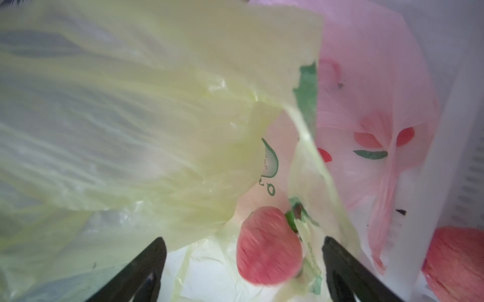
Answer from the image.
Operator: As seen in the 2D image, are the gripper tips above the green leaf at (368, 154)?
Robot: no
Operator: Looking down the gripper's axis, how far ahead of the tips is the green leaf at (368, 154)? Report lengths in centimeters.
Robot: roughly 12.4 cm
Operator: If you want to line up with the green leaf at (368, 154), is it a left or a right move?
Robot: right
